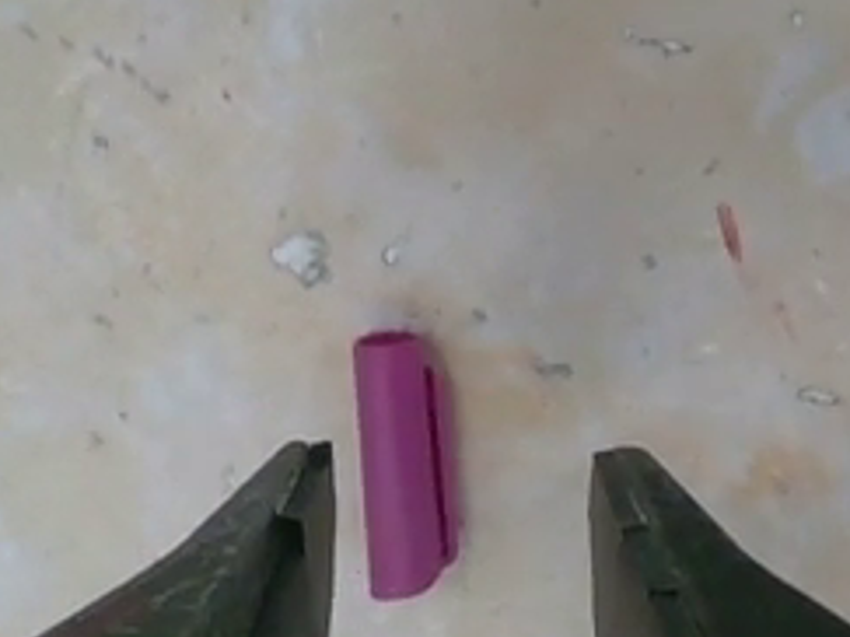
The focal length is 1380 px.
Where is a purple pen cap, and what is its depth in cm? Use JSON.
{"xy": [411, 505], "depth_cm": 21.7}
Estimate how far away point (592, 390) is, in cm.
22.0
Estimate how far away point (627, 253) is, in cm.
21.6
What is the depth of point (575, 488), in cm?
22.4
